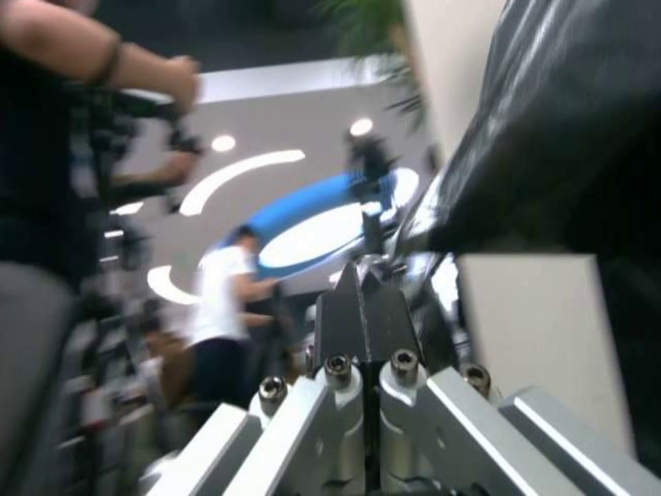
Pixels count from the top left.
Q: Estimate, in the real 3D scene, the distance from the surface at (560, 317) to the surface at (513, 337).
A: Somewhere around 129 millimeters.
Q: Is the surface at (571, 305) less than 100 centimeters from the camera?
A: Yes
